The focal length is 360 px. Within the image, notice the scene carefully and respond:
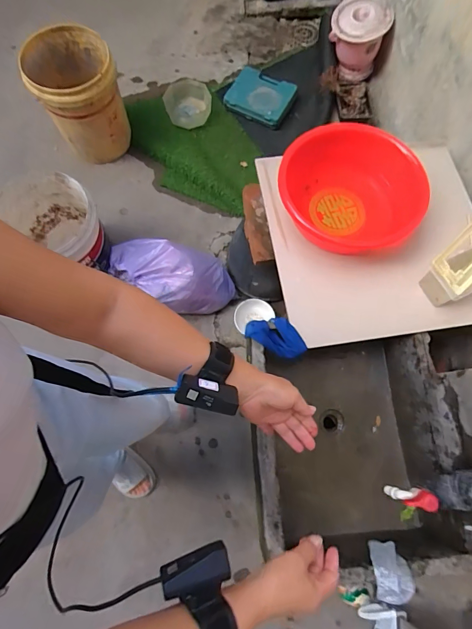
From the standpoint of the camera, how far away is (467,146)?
1.135 meters

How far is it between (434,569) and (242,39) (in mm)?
1959

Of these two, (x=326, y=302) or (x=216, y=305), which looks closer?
(x=326, y=302)

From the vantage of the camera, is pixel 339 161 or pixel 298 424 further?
pixel 339 161

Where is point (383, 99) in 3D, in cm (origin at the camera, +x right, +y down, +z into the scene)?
(58.4, -85.2, 142.3)

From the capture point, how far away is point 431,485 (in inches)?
26.78

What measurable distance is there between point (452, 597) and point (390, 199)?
1.209 meters

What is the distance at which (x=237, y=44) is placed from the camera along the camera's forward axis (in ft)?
5.185

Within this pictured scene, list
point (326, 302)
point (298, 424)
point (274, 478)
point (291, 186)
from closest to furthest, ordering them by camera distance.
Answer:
point (298, 424)
point (274, 478)
point (326, 302)
point (291, 186)

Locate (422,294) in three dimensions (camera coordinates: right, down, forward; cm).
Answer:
(48.1, -5.1, 92.6)

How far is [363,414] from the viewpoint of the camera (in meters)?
1.051

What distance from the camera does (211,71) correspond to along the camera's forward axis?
1549mm

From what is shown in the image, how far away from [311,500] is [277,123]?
1349 mm

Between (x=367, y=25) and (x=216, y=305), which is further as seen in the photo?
(x=367, y=25)

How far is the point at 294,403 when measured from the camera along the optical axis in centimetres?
48.4

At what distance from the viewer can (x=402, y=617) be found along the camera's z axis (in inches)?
40.16

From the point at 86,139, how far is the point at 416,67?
1.279 metres

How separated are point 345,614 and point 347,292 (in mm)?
956

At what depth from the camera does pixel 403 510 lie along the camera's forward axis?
37.60 inches

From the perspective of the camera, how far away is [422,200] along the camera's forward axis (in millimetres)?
879

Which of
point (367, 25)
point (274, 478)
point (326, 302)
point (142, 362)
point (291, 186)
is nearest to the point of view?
point (142, 362)

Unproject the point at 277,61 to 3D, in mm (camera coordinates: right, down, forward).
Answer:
(173, -1066, 1516)

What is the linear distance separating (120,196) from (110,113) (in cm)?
28.9
